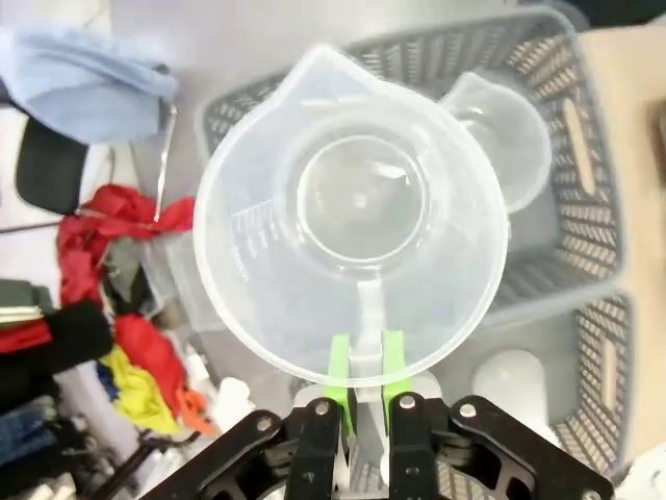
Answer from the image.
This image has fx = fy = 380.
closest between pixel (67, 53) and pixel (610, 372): pixel (610, 372)
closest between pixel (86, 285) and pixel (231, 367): pixel (86, 285)
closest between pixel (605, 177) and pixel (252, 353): pixel (605, 177)
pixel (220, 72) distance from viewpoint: 1.3 m
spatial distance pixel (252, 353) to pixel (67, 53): 1.2 m
